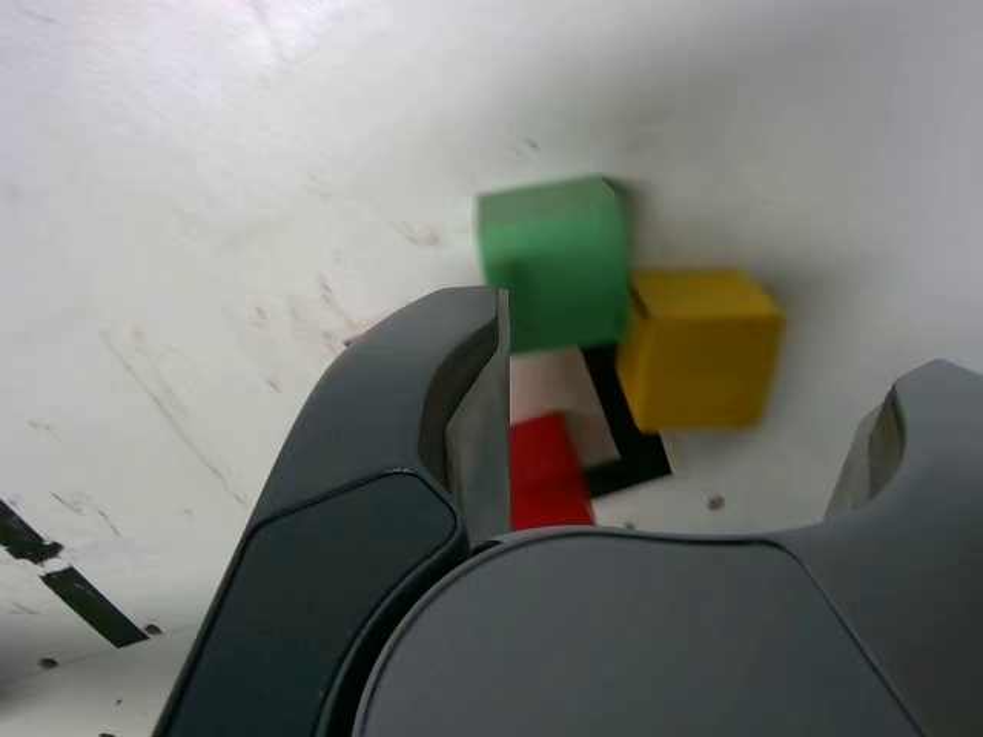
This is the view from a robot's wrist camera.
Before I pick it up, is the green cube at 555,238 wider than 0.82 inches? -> Yes.
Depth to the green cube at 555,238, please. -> Around 15.8 centimetres.
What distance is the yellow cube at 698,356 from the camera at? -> Around 17.2 centimetres.
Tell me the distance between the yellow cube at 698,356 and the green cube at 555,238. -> Around 5.5 centimetres.
